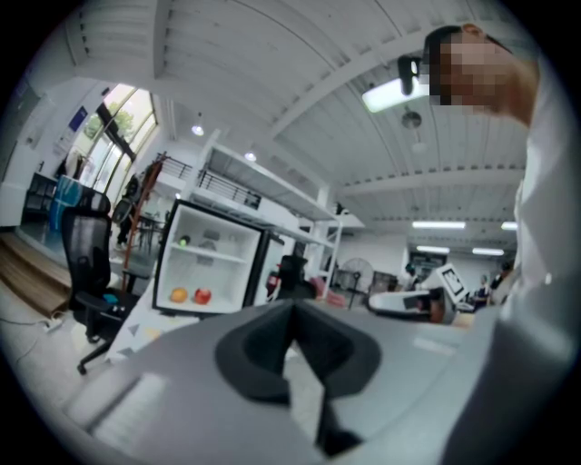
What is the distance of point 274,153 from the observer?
6.750ft

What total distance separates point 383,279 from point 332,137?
15.654 feet

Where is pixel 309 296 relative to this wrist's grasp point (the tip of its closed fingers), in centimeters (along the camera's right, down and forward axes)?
(9.3, 32.3, 64.7)

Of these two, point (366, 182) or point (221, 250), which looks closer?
point (221, 250)

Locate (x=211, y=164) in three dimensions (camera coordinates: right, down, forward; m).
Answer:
(-0.880, -0.747, 1.297)

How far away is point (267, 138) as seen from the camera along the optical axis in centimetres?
180.5

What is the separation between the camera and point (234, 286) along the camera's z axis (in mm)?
691

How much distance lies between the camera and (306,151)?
2.174 m

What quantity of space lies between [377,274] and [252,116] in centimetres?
560.5

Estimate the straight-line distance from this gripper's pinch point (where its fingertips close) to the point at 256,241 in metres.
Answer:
0.582

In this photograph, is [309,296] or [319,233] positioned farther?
[319,233]

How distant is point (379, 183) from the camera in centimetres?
227.8

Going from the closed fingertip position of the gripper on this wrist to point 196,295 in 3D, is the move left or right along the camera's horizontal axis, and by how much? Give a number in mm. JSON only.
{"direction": "left", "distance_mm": 437}

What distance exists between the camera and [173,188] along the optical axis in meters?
3.787

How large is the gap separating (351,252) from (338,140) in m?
4.363

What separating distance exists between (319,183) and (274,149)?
3.517 ft

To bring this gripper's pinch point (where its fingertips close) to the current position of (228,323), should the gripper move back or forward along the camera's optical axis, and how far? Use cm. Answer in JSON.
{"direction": "back", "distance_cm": 5.0}

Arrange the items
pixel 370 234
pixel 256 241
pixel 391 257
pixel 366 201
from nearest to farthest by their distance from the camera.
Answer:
pixel 256 241 < pixel 366 201 < pixel 391 257 < pixel 370 234

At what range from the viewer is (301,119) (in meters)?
1.558

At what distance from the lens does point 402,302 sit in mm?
156

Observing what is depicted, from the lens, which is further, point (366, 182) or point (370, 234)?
point (370, 234)

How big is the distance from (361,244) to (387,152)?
4.007 m

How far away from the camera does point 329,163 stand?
2.347 m

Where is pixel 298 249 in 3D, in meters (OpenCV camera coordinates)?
(0.216, 0.569, 4.583)

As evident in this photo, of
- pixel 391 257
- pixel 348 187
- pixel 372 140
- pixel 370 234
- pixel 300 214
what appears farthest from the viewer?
pixel 370 234

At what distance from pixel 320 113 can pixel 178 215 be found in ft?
6.265

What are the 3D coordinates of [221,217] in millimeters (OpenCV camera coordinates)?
(-302, -64, 546)
